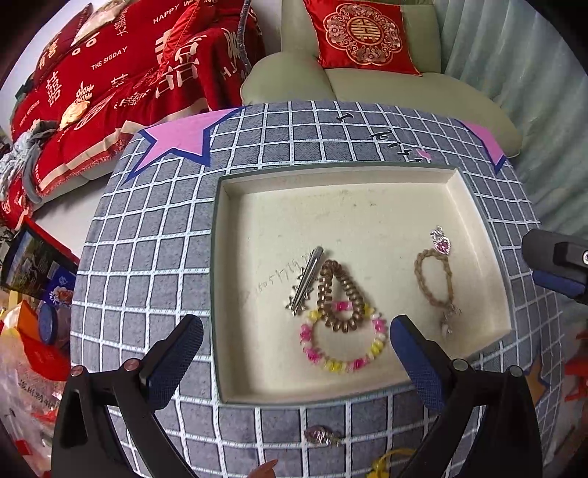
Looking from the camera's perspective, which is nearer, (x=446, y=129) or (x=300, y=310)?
(x=300, y=310)

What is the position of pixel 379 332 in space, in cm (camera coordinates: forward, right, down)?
(18.0, 7.2, 7.1)

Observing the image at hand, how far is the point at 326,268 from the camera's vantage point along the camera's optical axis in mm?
186

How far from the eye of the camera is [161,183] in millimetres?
260

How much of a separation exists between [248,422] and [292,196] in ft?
0.75

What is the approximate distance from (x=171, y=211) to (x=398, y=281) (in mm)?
264

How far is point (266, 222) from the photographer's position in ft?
0.75

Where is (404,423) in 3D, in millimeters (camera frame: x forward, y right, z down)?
(148, 101, 160)

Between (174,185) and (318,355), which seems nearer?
(318,355)

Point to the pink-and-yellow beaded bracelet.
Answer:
(342, 344)

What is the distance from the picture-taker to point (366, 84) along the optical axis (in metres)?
0.55

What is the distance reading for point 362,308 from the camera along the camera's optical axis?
0.18m

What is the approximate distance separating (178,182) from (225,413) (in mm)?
271

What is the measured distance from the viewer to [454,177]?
0.23m

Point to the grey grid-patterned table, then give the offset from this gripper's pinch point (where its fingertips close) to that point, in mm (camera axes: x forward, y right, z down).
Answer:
(154,257), offset (88, -158, -27)

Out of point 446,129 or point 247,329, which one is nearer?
point 247,329

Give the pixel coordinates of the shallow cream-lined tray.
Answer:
(474, 206)

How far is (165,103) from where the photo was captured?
22.10 inches

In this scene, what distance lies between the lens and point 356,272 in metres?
0.20

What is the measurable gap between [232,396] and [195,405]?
5.1 centimetres
